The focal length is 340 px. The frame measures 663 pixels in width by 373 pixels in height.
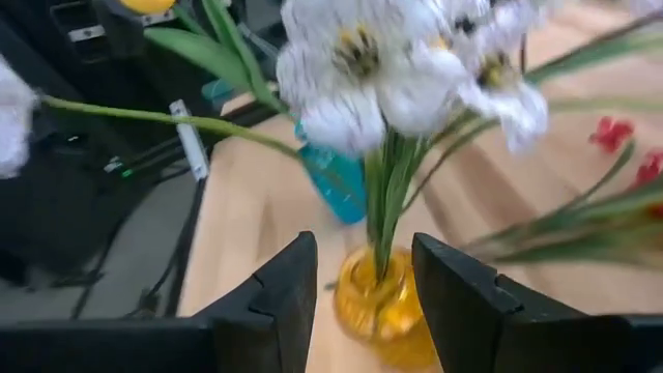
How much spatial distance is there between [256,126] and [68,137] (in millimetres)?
363

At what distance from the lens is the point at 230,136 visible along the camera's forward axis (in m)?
0.694

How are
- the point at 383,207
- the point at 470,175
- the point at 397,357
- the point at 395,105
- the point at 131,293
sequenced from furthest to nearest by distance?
1. the point at 131,293
2. the point at 470,175
3. the point at 397,357
4. the point at 383,207
5. the point at 395,105

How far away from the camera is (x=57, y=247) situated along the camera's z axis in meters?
2.041

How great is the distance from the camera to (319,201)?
1.467 ft

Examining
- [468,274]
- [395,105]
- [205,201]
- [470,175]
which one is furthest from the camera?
[205,201]

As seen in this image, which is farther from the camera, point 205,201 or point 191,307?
point 205,201

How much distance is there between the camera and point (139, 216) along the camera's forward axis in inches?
94.12

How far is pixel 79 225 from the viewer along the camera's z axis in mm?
2149

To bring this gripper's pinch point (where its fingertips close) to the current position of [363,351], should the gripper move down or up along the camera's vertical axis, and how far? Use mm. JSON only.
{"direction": "down", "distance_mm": 123}

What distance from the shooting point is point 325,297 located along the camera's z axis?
0.338m

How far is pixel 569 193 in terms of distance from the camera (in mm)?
318

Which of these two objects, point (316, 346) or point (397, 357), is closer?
point (397, 357)

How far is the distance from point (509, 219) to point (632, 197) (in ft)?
0.307

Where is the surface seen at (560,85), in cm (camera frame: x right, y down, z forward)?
(28.7, -13.0, 42.6)

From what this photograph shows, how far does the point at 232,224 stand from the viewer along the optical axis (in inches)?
18.95

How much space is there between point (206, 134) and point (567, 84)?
24.13 inches

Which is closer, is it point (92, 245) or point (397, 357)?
point (397, 357)

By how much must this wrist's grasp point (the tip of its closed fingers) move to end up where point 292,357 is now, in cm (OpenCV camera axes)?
(-2.0, 1.8, -3.8)

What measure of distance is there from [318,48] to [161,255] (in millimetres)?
2151

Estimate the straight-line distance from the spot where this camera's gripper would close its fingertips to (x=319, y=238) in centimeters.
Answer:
29.5

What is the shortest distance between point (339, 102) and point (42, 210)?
8.413 feet

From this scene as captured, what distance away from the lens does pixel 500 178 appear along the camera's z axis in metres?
0.360

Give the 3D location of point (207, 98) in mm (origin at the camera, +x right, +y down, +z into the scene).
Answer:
(-265, -179, 679)

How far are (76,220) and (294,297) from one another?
8.739ft

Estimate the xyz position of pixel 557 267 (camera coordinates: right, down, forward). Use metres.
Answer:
(0.182, 0.067, 0.275)

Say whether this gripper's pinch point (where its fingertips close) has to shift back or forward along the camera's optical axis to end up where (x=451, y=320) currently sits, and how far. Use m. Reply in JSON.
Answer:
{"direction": "back", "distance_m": 0.031}
